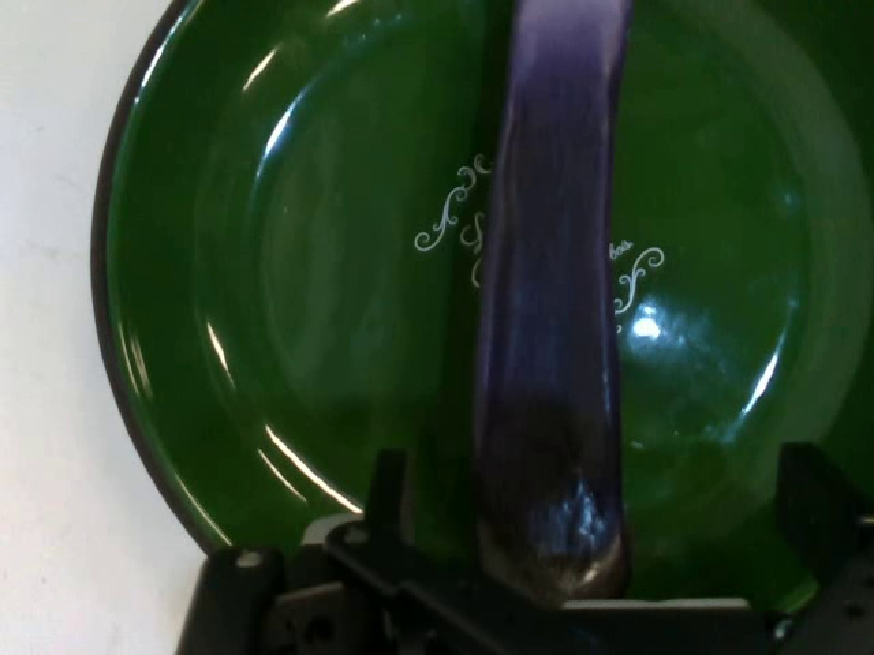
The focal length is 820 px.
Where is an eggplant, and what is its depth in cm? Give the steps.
Location: (548, 449)
Opposite edges: (481, 302), (612, 302)
Size in pixels = 612 − 481 = 131 px
Real size ≈ 3.2 cm
Depth = focal length × real size ÷ size in pixels = 820 × 3.2 ÷ 131 = 20.0 cm
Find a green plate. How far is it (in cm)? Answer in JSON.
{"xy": [292, 221], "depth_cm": 24.0}
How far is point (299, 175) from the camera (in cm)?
24.0
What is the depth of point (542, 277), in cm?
20.0
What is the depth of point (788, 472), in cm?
16.7
